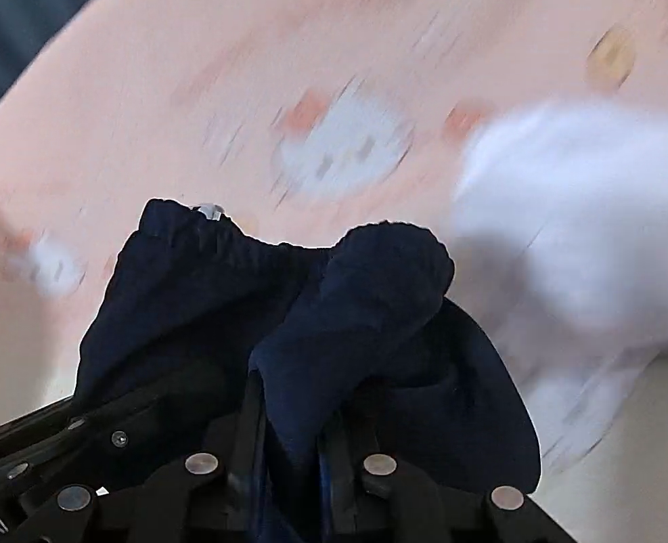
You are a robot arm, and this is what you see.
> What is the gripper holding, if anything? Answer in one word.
Cloth
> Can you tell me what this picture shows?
A black gripper is holding a dark navy piece of fabric over a pink surface printed with cartoon faces, with a blurry white item to the right.
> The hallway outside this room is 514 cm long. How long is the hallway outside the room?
514 cm
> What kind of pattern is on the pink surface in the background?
It has white cartoon animal faces with orange-pink accents scattered over it.
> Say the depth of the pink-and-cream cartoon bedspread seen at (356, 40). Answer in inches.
16.5 inches
